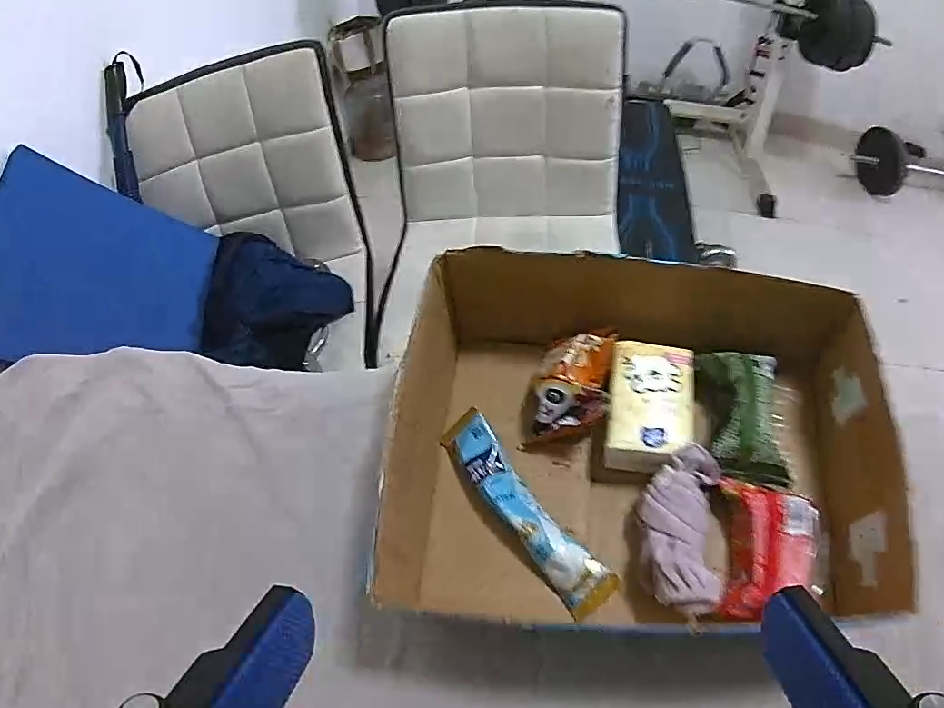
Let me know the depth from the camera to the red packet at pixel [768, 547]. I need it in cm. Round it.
About 36 centimetres from the camera.
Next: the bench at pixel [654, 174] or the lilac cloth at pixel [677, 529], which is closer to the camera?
Pretty sure it's the lilac cloth.
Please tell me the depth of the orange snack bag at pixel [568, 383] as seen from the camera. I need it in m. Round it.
The orange snack bag at pixel [568, 383] sits about 0.39 metres away.
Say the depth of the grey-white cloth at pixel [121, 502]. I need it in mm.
Roughly 396 millimetres.
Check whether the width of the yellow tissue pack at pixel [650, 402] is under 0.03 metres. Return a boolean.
False
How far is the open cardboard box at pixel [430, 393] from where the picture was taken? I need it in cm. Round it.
The camera is 40 centimetres from the open cardboard box at pixel [430, 393].
